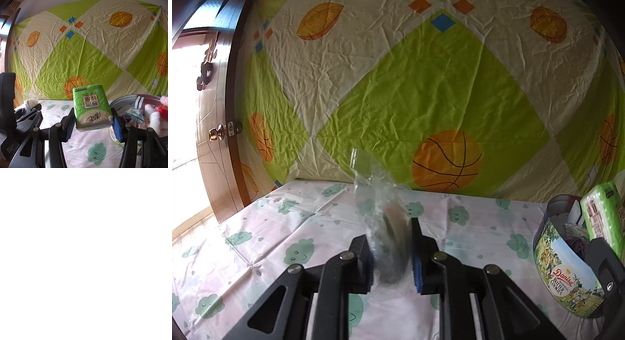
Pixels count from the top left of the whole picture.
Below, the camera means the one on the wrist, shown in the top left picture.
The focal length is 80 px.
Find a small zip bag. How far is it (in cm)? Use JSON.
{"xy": [135, 113], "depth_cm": 18.9}
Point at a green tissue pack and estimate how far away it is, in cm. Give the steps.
Location: (91, 107)
Edges: (74, 110), (109, 105)
Size in the image = √((109 − 74)² + (110 − 105)²) = 35 px
Physical size ≈ 4.7 cm
Distance from the camera = focal length × physical size ÷ size in the image = 80 × 4.7 ÷ 35 = 10.7 cm
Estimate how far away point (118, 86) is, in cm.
41.1
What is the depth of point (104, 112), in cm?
9.8
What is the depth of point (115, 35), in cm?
31.2
